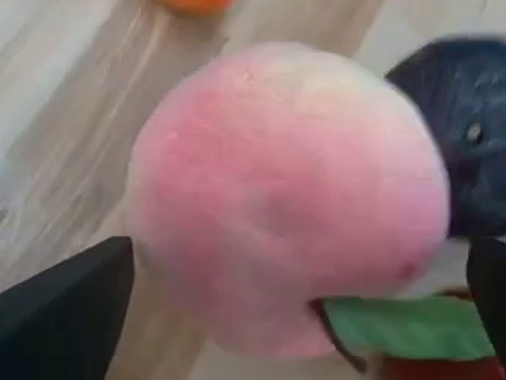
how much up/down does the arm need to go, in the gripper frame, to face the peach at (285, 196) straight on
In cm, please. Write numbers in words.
two centimetres up
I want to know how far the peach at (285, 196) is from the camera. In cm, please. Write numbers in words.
nine centimetres
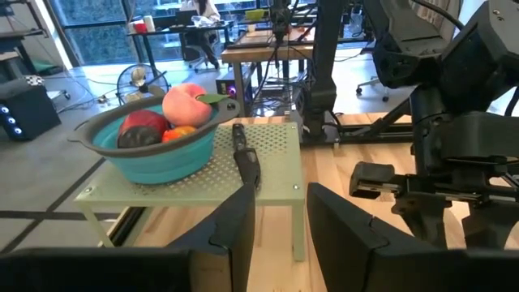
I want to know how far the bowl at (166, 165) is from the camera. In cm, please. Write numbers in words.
thirty-four centimetres
